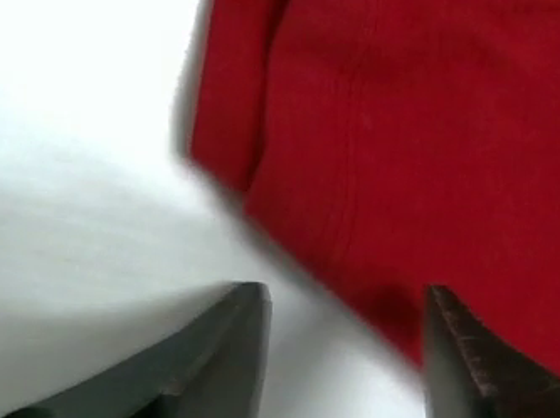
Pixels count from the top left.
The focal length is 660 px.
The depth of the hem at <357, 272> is 15.4 cm.
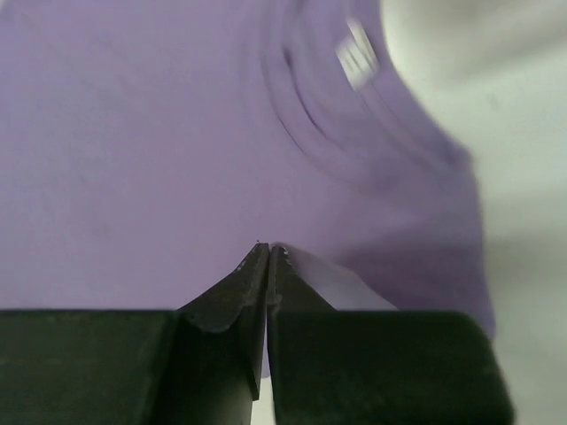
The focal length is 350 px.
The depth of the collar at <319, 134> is 25.1 cm.
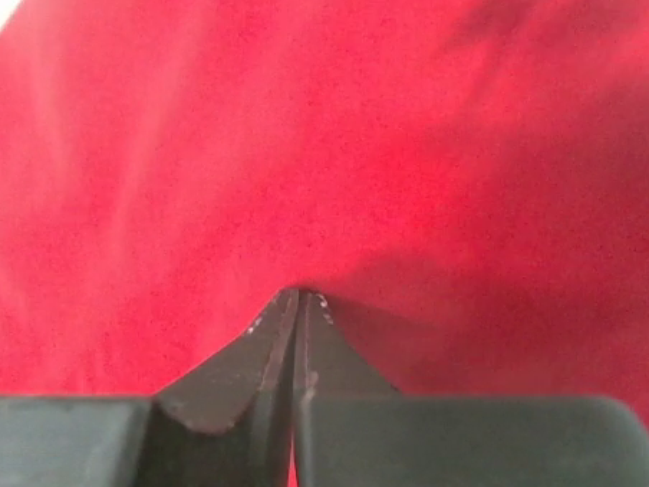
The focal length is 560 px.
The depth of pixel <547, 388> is 13.3 cm.
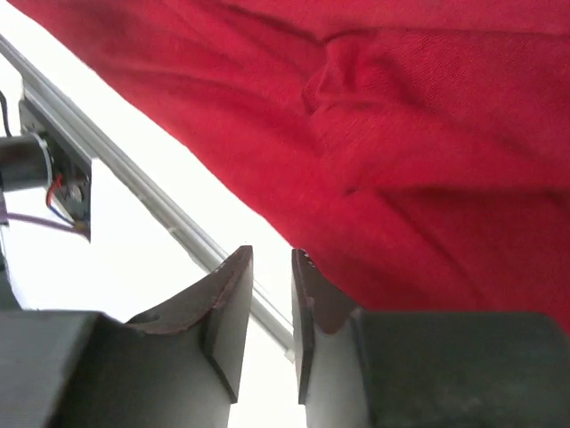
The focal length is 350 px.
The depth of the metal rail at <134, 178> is 32.3 cm.
